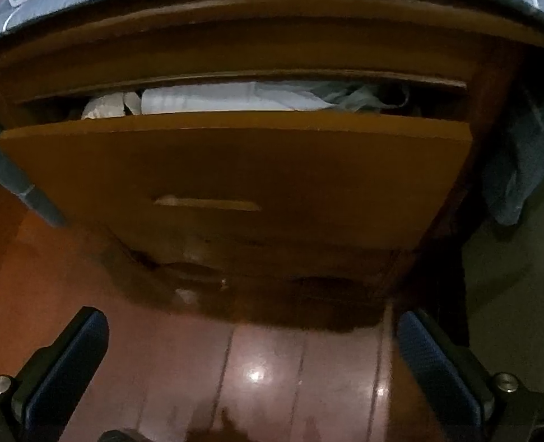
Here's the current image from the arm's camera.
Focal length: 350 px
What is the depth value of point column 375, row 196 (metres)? 0.261
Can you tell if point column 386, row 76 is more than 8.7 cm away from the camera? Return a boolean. true
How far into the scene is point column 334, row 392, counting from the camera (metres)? 0.485
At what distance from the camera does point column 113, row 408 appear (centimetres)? 48.9
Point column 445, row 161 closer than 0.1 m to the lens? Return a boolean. false
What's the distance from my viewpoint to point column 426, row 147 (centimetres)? 20.0
